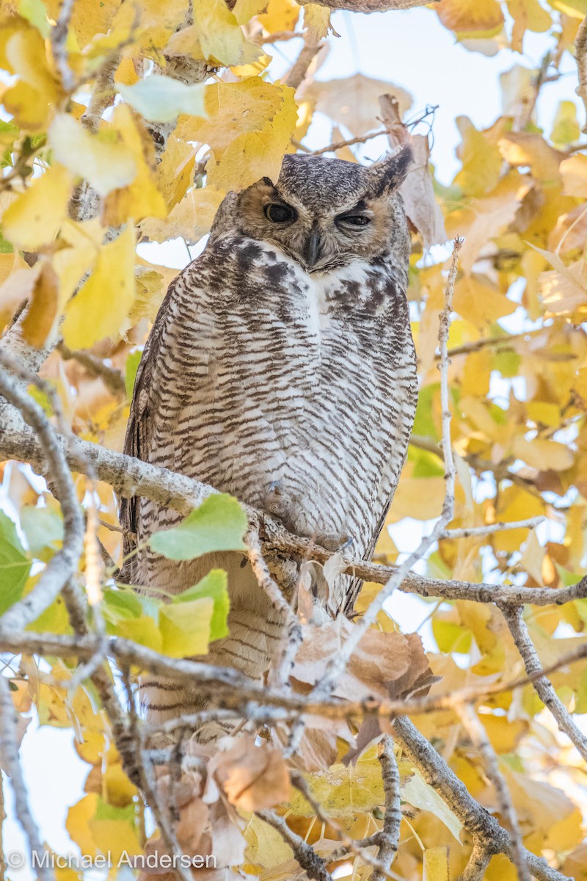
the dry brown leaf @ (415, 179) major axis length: 13.1 cm
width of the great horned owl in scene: 22.9 cm
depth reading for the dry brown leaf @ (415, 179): 112.7 cm
